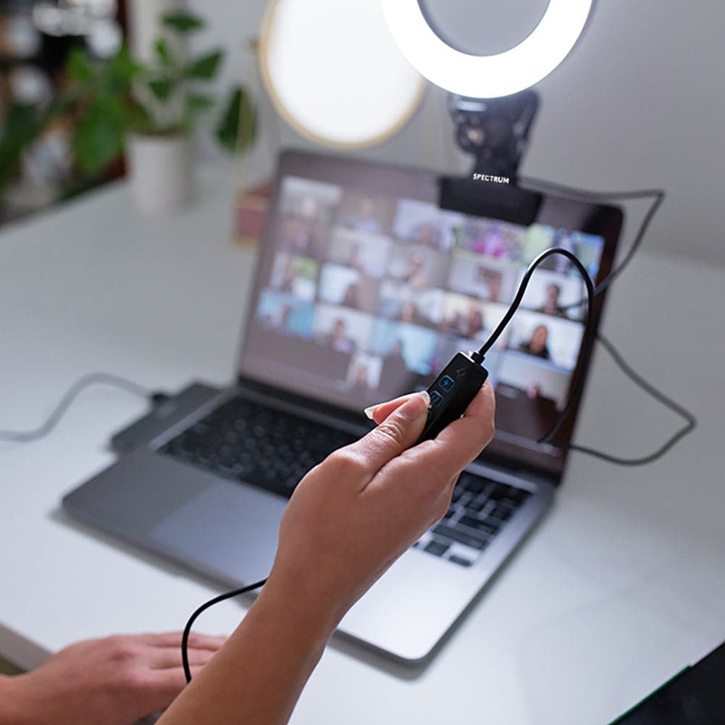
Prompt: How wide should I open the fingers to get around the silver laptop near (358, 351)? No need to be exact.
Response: ~0.28 m

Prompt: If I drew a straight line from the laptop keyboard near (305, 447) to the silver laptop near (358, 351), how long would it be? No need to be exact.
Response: ~0.09 m

